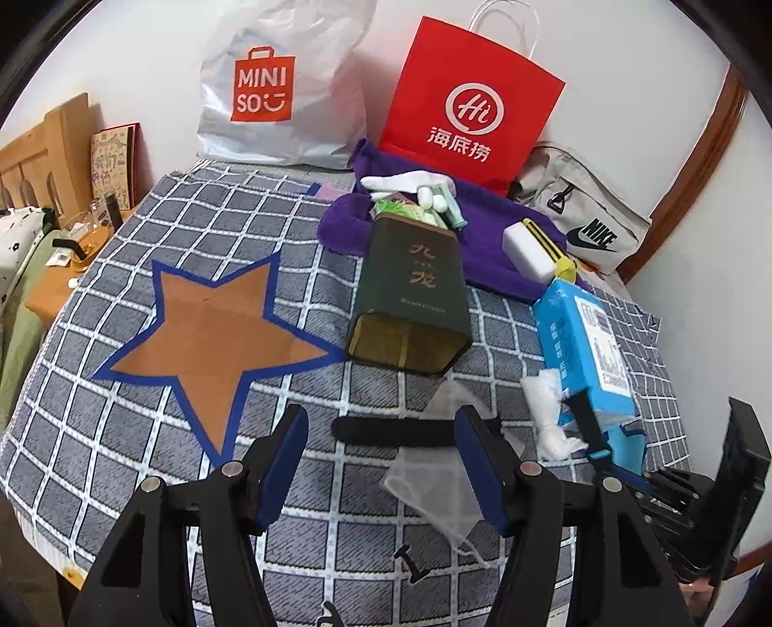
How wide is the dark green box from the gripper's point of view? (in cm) 7.7 centimeters
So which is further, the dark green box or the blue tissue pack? the blue tissue pack
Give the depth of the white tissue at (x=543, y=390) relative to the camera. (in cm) 24.6 centimeters
